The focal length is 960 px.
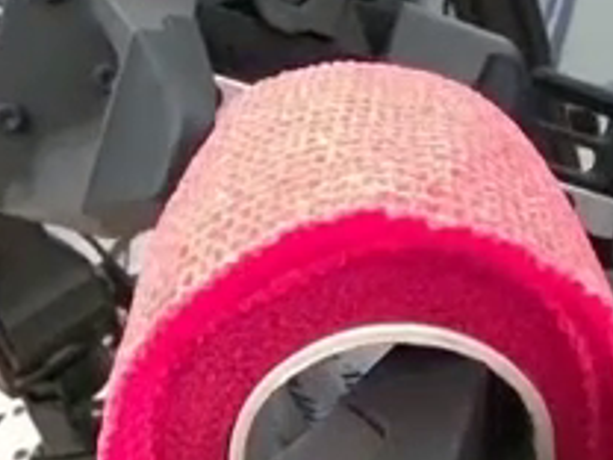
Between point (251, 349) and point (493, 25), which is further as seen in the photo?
point (493, 25)

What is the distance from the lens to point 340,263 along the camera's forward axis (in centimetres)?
8.4

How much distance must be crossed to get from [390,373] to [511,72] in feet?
0.403

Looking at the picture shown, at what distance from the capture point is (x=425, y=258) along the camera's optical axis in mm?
82

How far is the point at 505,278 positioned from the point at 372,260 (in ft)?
0.038

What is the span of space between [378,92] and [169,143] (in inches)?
1.62

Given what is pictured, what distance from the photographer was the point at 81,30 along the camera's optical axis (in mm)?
174

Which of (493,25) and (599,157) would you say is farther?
(493,25)

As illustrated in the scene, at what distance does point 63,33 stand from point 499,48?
83mm

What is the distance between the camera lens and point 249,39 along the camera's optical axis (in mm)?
194

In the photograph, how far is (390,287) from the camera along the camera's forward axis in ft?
0.274

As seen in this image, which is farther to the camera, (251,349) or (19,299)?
(19,299)

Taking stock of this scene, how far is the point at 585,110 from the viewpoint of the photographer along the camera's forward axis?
218mm

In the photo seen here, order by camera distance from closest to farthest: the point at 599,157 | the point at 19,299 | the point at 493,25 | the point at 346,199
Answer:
the point at 346,199, the point at 599,157, the point at 493,25, the point at 19,299

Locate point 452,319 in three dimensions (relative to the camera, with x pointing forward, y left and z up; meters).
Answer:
(0.083, -0.013, -0.008)

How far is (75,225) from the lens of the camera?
0.179 metres

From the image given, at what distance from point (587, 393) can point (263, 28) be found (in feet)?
0.422

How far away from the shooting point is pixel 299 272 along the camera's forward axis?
85 mm

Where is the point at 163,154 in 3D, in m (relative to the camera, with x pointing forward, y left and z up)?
(0.139, 0.019, 0.011)

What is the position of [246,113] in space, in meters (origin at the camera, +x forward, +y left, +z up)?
(0.113, 0.007, 0.014)

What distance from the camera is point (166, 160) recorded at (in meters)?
0.137

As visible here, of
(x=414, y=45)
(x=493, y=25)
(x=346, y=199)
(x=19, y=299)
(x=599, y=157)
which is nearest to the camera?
(x=346, y=199)

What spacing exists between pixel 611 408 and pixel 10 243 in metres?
0.570
